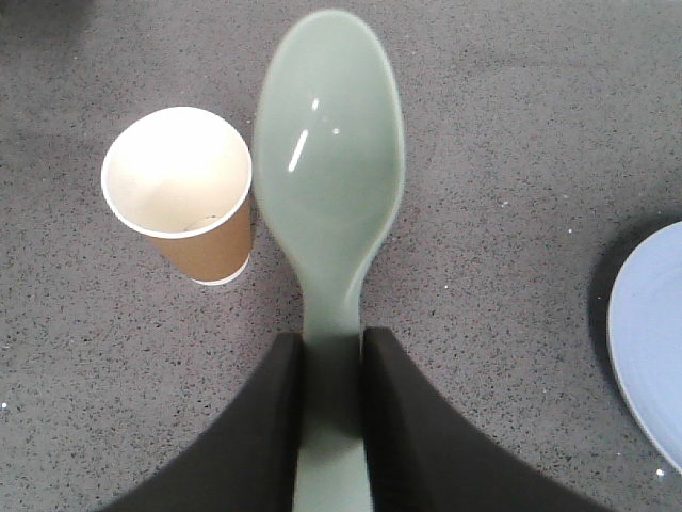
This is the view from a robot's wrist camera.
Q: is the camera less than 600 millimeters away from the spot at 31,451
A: yes
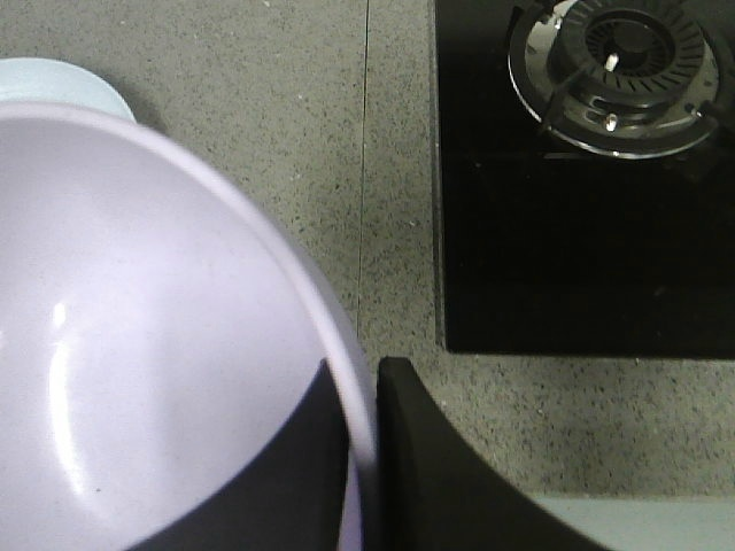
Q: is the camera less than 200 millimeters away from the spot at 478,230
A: no
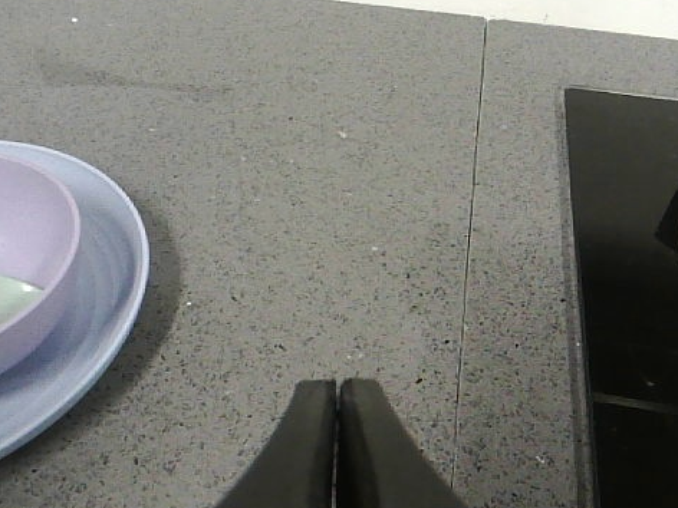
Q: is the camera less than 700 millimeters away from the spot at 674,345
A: yes
